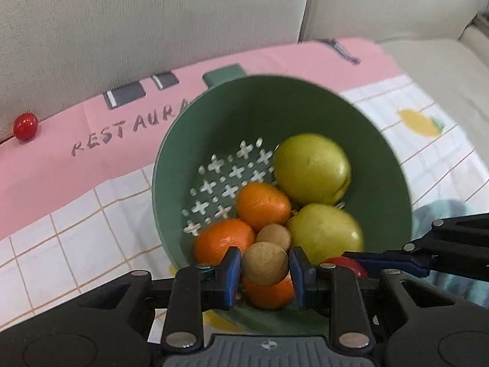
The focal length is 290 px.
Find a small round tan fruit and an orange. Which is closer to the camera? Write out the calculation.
Small round tan fruit: at (263, 263), depth ≈ 13.5 cm
Orange: at (261, 204), depth ≈ 21.8 cm
Depths: 13.5 < 21.8
Closer to the camera: small round tan fruit
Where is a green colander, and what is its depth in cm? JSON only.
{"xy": [222, 142], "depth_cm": 25.3}
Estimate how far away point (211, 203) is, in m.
0.247
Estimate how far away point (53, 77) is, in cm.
22.9
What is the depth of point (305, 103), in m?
0.244
